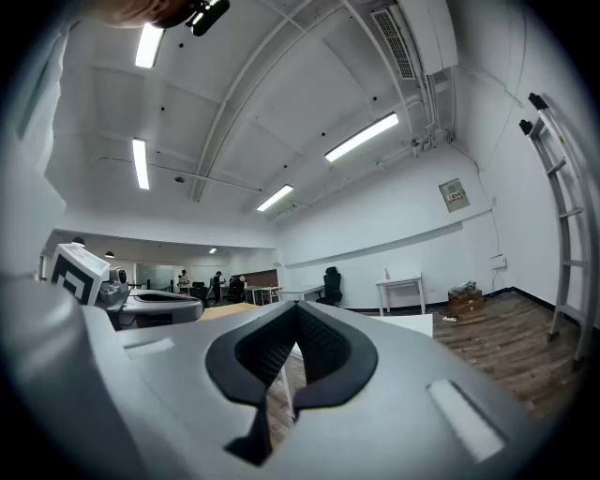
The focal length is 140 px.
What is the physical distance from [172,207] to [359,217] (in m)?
4.315

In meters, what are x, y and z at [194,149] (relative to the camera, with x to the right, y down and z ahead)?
(-1.885, -1.514, 1.920)

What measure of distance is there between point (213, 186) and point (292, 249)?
2.743 meters

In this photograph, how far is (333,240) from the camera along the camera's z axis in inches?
129.11

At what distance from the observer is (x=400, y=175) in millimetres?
2266

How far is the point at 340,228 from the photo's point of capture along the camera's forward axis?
3.161 meters

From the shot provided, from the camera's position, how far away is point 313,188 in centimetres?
334.3

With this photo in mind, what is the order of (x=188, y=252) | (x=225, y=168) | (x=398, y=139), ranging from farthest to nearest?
(x=188, y=252) → (x=225, y=168) → (x=398, y=139)

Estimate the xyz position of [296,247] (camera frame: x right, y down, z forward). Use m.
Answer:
(-0.120, 0.390, 4.118)

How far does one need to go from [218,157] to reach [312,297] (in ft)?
12.470

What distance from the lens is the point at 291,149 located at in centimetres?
230.2

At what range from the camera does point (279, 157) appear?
2472mm

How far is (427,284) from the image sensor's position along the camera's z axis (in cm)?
189.0

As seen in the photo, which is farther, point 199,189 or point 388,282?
point 199,189

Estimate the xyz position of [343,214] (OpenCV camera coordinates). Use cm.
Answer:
(98.0, -47.1, 313.2)

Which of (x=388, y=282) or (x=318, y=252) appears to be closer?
(x=388, y=282)

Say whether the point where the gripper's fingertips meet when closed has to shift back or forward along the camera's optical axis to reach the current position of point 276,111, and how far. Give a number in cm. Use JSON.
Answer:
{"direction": "forward", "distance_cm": 146.1}

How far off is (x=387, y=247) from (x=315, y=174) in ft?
6.902

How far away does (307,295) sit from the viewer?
3.708 metres

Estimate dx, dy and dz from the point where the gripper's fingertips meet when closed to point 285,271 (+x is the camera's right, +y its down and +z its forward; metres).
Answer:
(-0.487, 1.131, 4.331)

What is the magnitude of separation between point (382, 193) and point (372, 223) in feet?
2.086

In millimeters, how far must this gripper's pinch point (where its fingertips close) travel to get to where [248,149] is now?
2735

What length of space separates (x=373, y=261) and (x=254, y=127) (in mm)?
3191

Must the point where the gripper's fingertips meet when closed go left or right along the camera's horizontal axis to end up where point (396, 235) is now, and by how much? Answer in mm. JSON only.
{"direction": "right", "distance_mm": 1771}

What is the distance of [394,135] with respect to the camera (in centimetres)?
184.9

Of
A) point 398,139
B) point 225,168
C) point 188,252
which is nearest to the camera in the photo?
point 398,139

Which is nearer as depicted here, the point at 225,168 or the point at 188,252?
the point at 225,168
